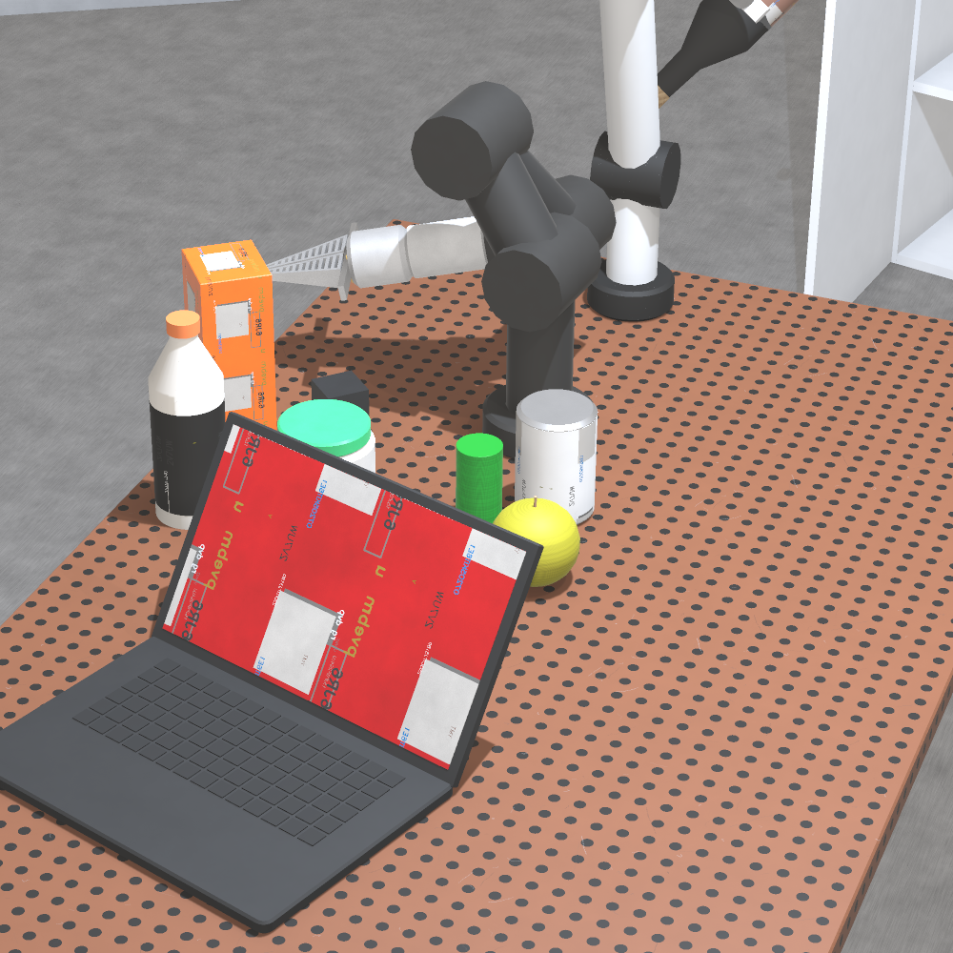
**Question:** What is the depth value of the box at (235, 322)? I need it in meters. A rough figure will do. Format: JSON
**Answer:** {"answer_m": 2.6}

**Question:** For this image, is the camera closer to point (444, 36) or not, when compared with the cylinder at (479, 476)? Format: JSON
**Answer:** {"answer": false}

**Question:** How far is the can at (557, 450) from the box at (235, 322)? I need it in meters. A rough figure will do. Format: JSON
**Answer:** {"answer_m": 0.3}

